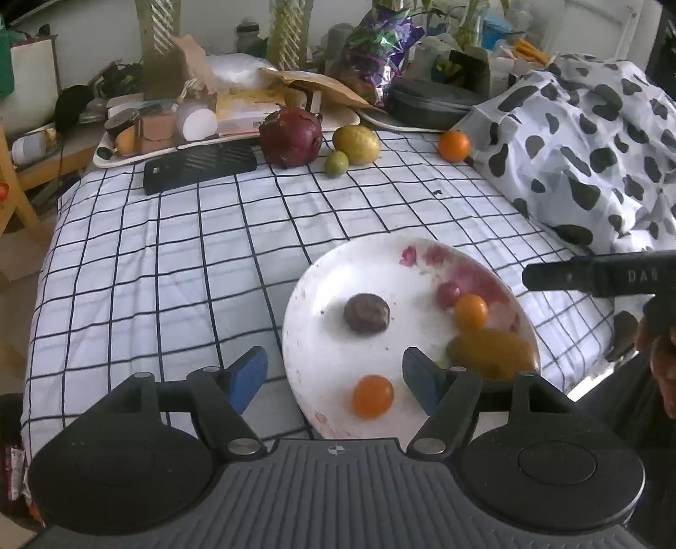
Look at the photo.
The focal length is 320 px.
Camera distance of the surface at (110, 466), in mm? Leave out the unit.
44

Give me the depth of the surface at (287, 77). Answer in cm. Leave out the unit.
36.9

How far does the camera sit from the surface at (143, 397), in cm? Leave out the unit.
7.4

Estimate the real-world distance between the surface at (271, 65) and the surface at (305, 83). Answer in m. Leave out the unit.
0.096

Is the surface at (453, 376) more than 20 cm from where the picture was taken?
No

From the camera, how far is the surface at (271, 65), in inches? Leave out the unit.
18.0

